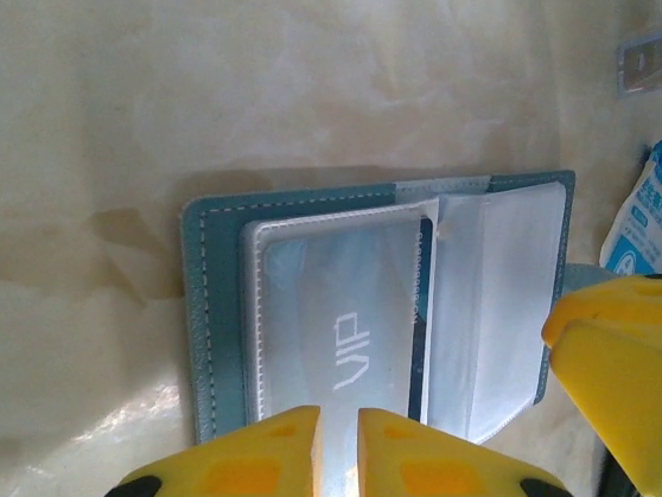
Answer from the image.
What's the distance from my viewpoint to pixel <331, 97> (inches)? 4.5 in
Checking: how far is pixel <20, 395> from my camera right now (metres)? 0.086 m
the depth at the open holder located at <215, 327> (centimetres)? 10.2 cm
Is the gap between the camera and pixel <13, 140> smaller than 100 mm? yes
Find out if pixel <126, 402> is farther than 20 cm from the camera no
